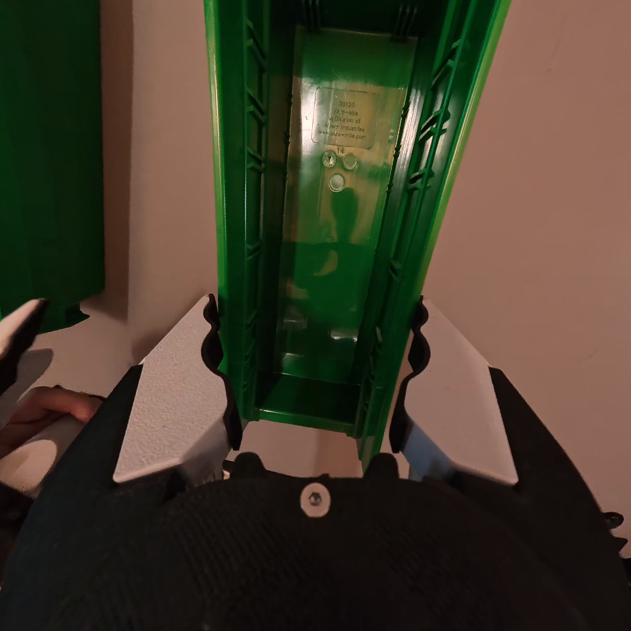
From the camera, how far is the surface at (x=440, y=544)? Relative to the camera, the surface at (x=440, y=544) sits at a depth of 4.4 centimeters.
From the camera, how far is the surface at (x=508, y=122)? Relative to the camera, the surface at (x=508, y=122) sits at a depth of 19.8 centimeters.
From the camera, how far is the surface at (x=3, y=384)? Relative to the camera, the surface at (x=3, y=384) sits at a depth of 14.0 centimeters.
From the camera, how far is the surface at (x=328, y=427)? Relative to the camera, the surface at (x=328, y=427) sits at a depth of 20.4 centimeters.
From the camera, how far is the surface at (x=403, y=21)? Relative to the camera, the surface at (x=403, y=21) sits at a depth of 14.2 centimeters.
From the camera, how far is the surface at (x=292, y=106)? Relative to the camera, the surface at (x=292, y=106) sits at a depth of 16.6 centimeters.
